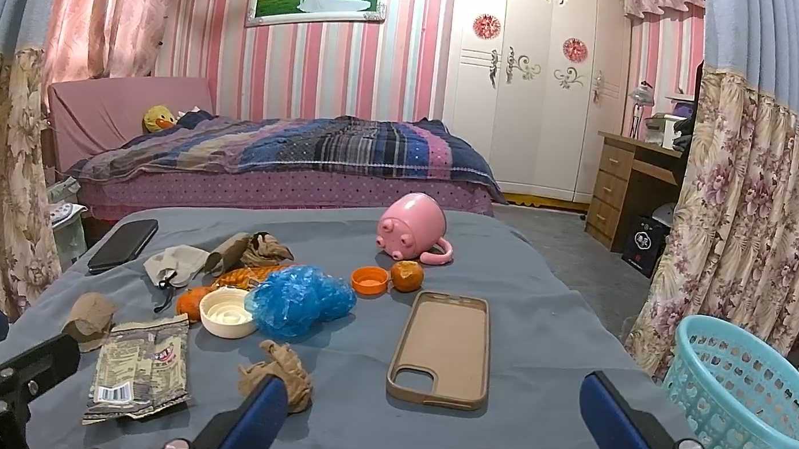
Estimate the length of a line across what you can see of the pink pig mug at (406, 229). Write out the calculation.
Real size ≈ 8.9 cm
Endpoints: (377, 229), (445, 229)
Apparent size = 445 − 377 = 68 px
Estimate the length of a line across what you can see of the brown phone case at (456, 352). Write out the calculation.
Real size ≈ 8.0 cm
Endpoints: (397, 344), (490, 357)
Apparent size = √((490 − 397)² + (357 − 344)²) = 94 px
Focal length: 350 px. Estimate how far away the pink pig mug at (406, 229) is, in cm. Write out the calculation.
Depth = focal length × real size ÷ apparent size = 350 × 8.9 ÷ 68 = 45.8 cm
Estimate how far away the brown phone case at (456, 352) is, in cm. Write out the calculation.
Depth = focal length × real size ÷ apparent size = 350 × 8.0 ÷ 94 = 29.8 cm
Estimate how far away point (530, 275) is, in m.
0.44
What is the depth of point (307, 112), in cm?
290.5
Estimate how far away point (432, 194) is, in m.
1.34
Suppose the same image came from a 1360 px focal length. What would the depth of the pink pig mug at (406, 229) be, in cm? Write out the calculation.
Depth = focal length × real size ÷ apparent size = 1360 × 8.9 ÷ 68 = 178.0 cm
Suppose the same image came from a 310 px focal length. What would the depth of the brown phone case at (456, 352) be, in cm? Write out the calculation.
Depth = focal length × real size ÷ apparent size = 310 × 8.0 ÷ 94 = 26.4 cm
